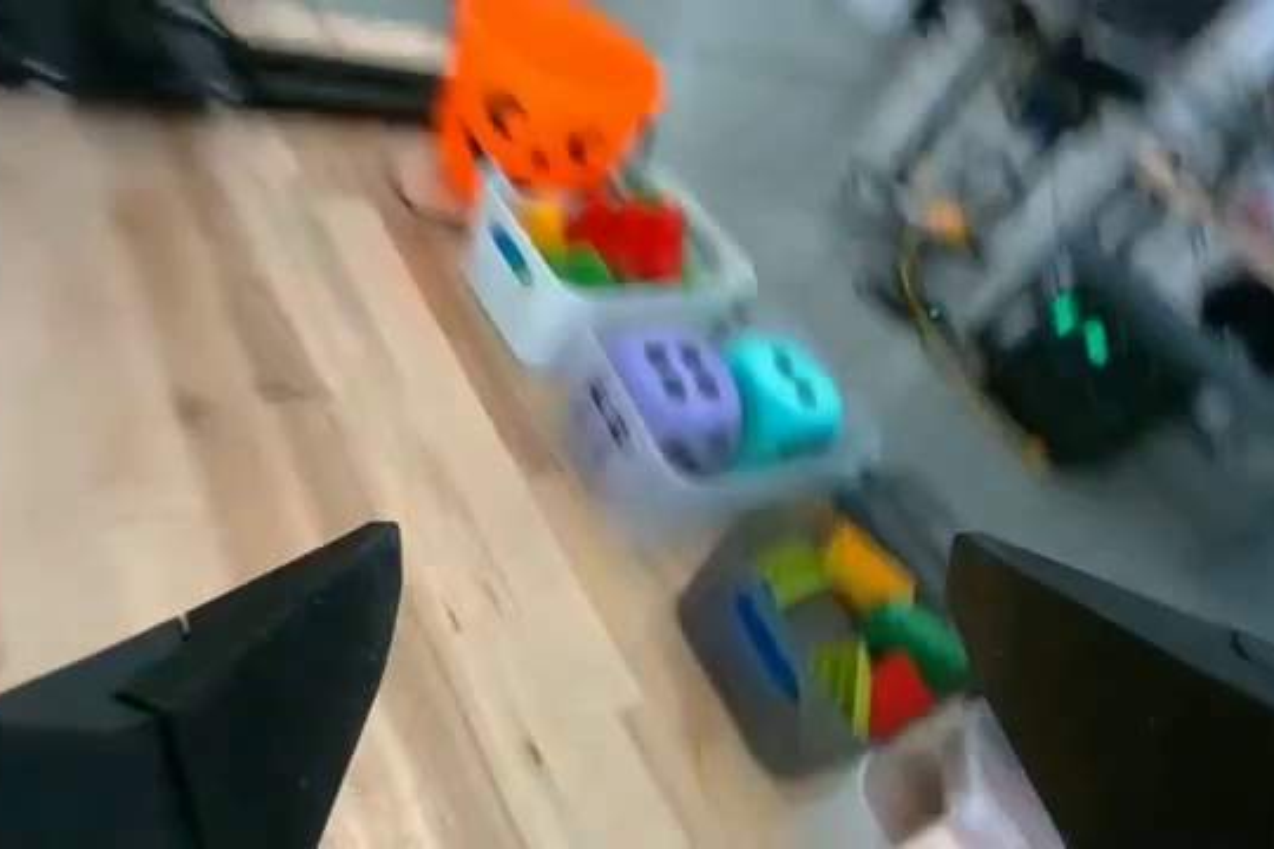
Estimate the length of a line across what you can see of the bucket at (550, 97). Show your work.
Real size: about 17.6 cm
Edge pixels: (440, 101), (661, 101)
Apparent size = 661 - 440 = 221 px
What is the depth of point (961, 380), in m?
2.835
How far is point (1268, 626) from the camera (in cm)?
260.6
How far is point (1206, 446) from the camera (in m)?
3.106
